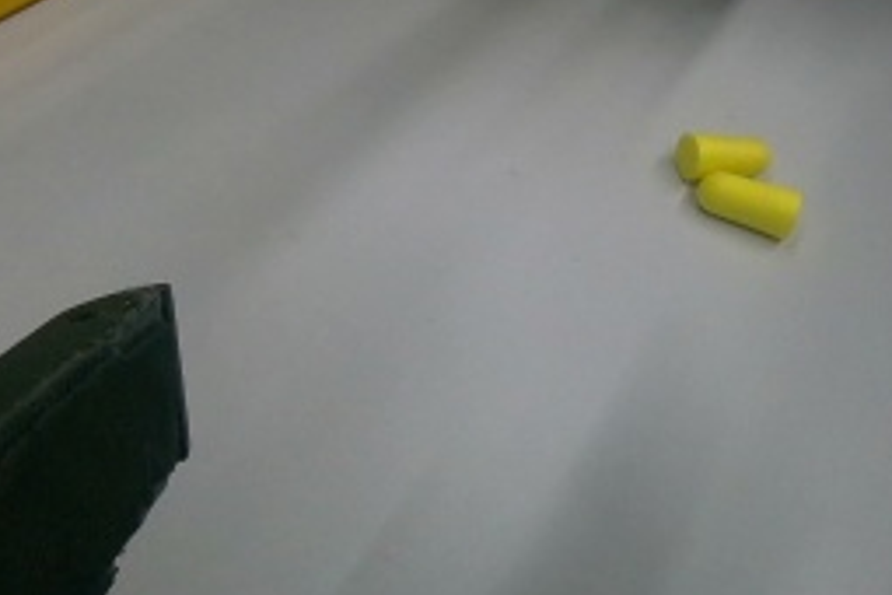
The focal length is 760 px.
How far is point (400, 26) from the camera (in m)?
0.234
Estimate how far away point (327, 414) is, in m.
0.153
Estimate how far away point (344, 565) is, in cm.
13.6
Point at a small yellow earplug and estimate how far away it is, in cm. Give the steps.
Location: (746, 201)
Edges: (700, 181), (795, 218)
Size in pixels = sqrt((795 - 700)**2 + (218 - 181)**2) = 102 px
True size ~ 2.5 cm
Depth = focal length * true size / size in pixels = 760 * 2.5 / 102 = 18.6 cm
